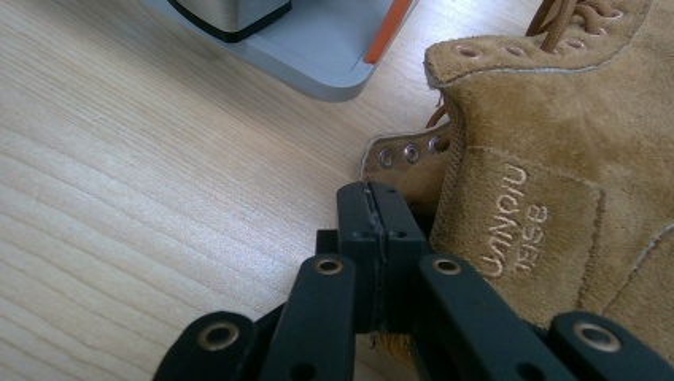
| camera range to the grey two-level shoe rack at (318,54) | 191 mm |
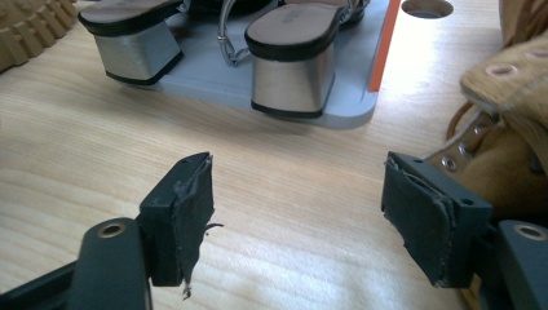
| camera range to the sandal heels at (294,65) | 164 mm |
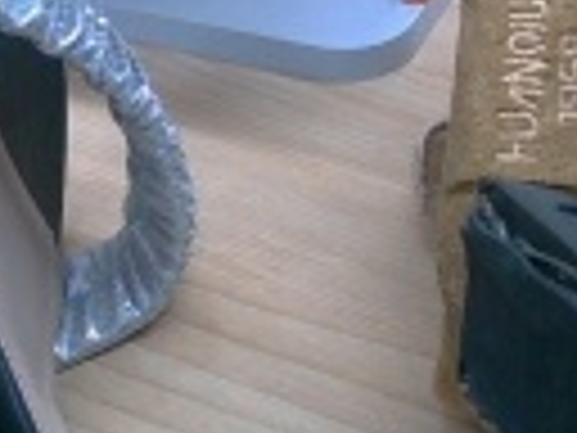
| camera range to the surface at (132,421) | 219 mm |
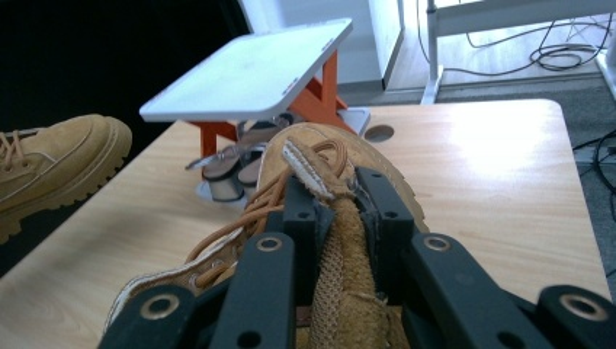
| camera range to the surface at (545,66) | 1597 mm |
